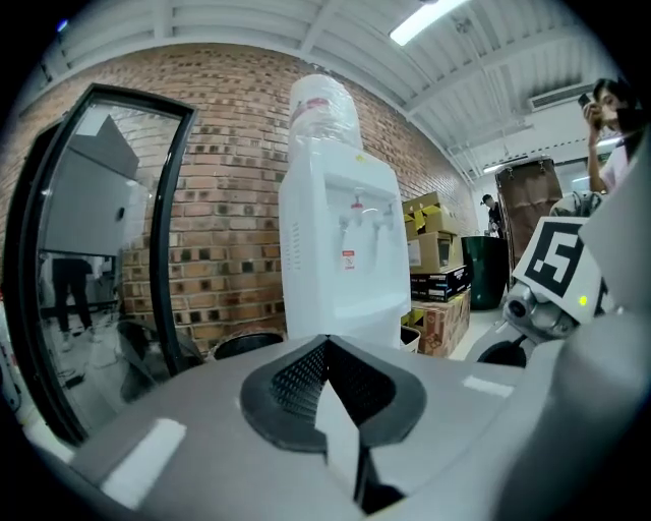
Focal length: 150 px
[request] what depth is the dispenser at 341,254 at
Answer in m. No need to be exact.
[reply] 0.33
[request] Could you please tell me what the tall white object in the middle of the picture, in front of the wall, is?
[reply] A water dispenser
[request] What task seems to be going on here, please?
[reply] Possibly a robot approaching the water dispenser
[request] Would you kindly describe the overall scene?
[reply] This is a wide, fisheye view of an indoor room with a brick wall and a white beamed ceiling. A white machine stands in the middle with stacked boxes beside it, and a black-framed glass panel is on the left. Part of a robot or gripper fills the foreground, and people are visible on the right.
